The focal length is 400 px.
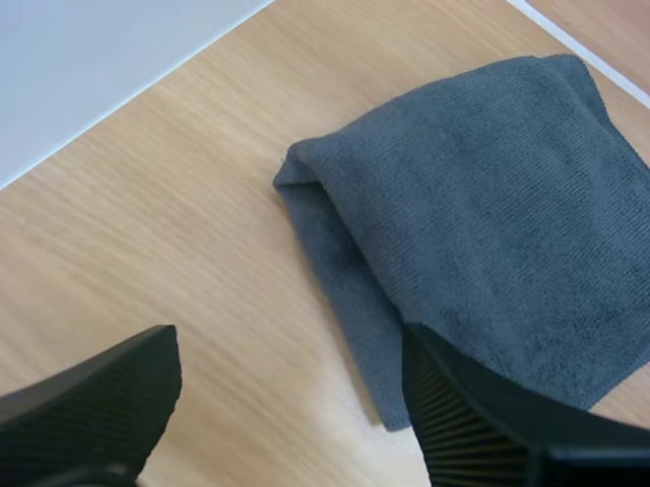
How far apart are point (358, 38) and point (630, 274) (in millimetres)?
205

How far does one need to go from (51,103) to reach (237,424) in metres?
0.176

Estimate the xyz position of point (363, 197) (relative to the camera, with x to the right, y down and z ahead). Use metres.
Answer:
(0.013, -0.018, 0.167)

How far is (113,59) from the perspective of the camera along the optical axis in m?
0.205

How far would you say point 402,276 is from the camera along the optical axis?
0.165m

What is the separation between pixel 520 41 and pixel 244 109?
0.207 metres

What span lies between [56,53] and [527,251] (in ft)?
0.838

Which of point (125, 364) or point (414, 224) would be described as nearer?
point (125, 364)

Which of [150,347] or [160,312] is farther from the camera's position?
[160,312]

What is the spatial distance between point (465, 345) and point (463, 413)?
0.100 meters

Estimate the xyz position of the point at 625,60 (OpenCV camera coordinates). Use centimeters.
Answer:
(22.4, -13.8, 29.8)

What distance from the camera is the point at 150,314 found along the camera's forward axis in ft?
0.565

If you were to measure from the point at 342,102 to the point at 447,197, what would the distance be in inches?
3.57

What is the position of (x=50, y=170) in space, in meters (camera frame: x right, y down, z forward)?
(-0.131, -0.033, 0.181)

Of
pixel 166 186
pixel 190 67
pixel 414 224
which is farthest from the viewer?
pixel 190 67

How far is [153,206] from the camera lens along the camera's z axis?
18.7 centimetres

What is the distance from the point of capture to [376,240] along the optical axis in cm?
16.7

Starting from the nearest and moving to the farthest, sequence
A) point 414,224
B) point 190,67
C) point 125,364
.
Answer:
1. point 125,364
2. point 414,224
3. point 190,67

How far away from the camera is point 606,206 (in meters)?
0.211

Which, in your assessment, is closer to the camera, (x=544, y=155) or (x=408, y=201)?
(x=408, y=201)

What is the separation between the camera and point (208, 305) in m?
0.178

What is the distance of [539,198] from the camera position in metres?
0.200

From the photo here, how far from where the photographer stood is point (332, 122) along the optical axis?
22.4 cm
